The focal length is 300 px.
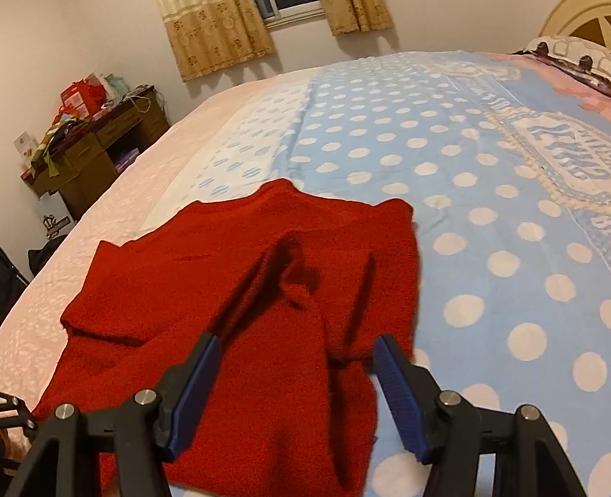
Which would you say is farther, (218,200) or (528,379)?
(218,200)

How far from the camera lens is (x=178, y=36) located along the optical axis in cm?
167.1

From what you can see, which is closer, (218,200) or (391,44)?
(218,200)

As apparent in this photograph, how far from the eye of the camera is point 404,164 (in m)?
0.36

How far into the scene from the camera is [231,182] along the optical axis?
1.496 ft

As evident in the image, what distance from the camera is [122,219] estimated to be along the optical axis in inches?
19.02

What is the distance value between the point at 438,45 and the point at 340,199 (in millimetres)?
2079

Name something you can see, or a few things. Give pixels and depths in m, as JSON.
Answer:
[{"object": "cluttered wooden desk", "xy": [101, 147], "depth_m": 1.514}, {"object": "small red knit sweater", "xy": [245, 296], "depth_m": 0.217}, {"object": "bedspread", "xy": [509, 267], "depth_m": 0.202}]

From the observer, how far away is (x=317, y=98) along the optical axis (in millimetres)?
682

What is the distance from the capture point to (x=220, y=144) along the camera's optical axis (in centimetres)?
61.3

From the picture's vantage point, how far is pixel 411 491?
113 millimetres

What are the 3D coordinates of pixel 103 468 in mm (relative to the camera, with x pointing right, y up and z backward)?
(-154, -167, -138)

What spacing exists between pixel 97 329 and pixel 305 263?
0.777 ft

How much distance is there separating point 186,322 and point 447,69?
0.92 m

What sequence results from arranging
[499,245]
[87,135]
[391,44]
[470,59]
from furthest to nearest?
[391,44] → [87,135] → [470,59] → [499,245]

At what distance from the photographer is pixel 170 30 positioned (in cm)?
162.5

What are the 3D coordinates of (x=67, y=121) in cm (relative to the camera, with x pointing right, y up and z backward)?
(-146.7, 82.4, -127.4)

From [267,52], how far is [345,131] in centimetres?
179.1
